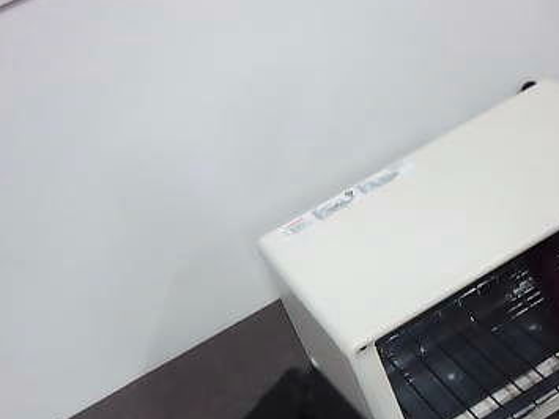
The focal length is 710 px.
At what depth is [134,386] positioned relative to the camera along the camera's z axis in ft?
2.969

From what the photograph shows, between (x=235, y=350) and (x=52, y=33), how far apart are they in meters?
0.423

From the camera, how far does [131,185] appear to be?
818 mm

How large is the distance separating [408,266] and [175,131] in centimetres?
34.4

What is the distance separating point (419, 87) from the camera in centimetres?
91.0

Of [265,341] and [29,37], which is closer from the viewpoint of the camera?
[29,37]

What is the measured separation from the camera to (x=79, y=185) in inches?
31.36

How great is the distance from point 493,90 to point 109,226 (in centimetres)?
52.7

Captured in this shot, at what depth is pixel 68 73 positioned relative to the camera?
2.455ft

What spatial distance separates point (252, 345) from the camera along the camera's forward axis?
35.01 inches

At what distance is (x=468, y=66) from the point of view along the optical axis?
36.34 inches

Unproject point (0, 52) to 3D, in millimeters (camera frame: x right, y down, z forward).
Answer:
(-271, -152, 719)

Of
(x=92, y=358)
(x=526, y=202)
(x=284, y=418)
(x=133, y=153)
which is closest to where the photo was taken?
(x=284, y=418)

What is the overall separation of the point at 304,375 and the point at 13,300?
76.3 centimetres

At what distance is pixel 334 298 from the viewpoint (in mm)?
593

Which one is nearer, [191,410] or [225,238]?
[191,410]

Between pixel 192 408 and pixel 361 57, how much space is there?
0.463 metres

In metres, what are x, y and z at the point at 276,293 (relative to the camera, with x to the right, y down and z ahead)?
(-0.004, 0.113, 0.952)

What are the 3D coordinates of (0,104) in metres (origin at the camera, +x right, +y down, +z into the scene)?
(-0.279, -0.104, 0.737)

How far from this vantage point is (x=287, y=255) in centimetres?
66.9

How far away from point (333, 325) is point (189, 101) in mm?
350

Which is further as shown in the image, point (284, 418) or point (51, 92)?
point (51, 92)

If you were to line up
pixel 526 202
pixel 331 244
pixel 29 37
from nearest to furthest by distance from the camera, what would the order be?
pixel 526 202 → pixel 331 244 → pixel 29 37
